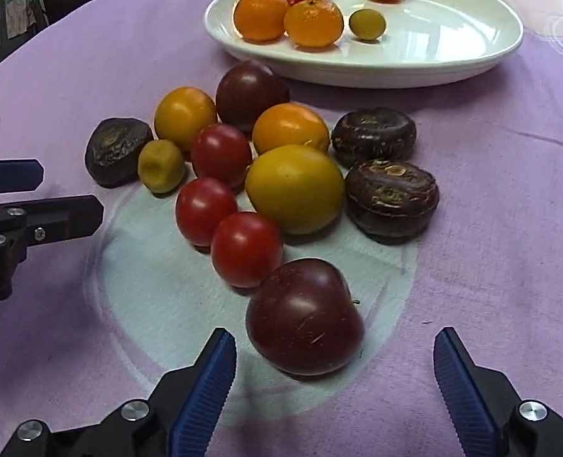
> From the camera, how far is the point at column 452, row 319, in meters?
Around 0.14 m.
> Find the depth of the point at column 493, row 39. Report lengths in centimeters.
Around 25 cm.
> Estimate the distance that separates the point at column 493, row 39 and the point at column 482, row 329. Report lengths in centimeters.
Around 24 cm.
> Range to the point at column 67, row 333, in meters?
Around 0.15 m.
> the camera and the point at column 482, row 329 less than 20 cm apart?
Yes.
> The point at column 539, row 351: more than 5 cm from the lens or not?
Yes.
